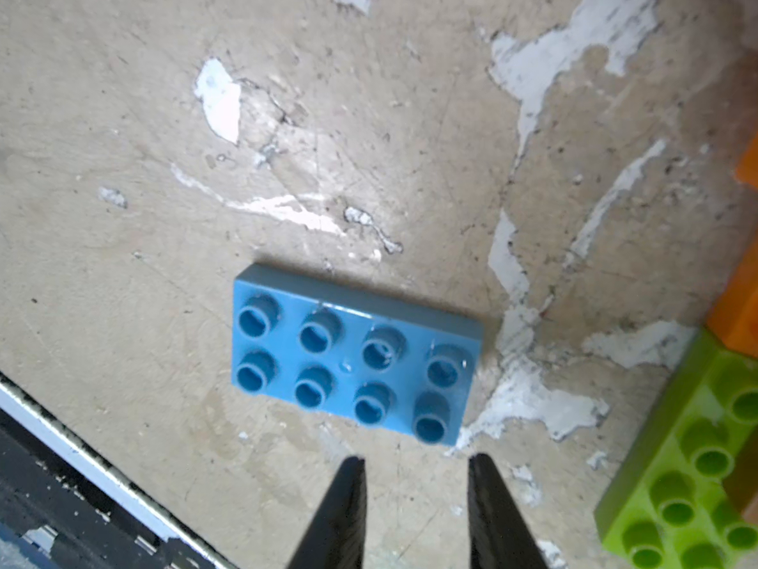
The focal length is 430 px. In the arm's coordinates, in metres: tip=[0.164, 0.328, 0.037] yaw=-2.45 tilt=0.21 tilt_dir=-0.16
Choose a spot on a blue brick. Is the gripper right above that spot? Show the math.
Blue brick: at (358, 354)
Going straight down, the gripper lands at: (423, 430)
Gap right in the picture ≈ -0.017 m
Gap up in the picture ≈ 0.017 m
Picture right, in the arm's axes = (cos(yaw), sin(yaw)) = (cos(-2.45), sin(-2.45)) = (-0.770, -0.638)
Picture up, in the arm's axes = (-sin(yaw), cos(yaw)) = (0.638, -0.770)
Move = gap right * picture right + gap up * picture up = -0.017 * (-0.770, -0.638) + 0.017 * (0.638, -0.770) = (0.024, -0.002) m
Target = tip + move = (0.164, 0.328) + (0.024, -0.002) = (0.188, 0.326) m
Length of the move = sqrt(0.024^2 + (-0.002)^2) = 0.024 m
Lined up (within 0.02 m)? 0.024 >= 0.02, so no
